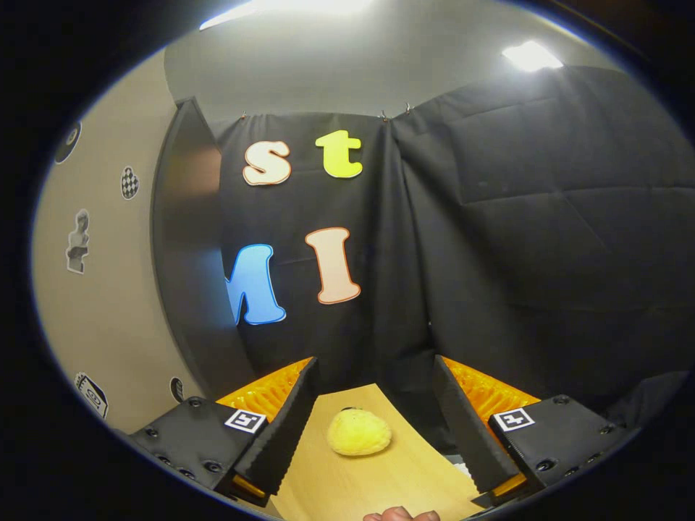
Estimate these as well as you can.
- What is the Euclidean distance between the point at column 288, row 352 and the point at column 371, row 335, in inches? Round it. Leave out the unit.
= 14
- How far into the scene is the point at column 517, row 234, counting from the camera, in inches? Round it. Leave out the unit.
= 21
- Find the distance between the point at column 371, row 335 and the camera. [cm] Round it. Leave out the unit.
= 92
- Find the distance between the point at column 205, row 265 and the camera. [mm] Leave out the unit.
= 444
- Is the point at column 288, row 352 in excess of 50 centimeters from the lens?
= Yes
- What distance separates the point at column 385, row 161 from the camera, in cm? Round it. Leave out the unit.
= 95
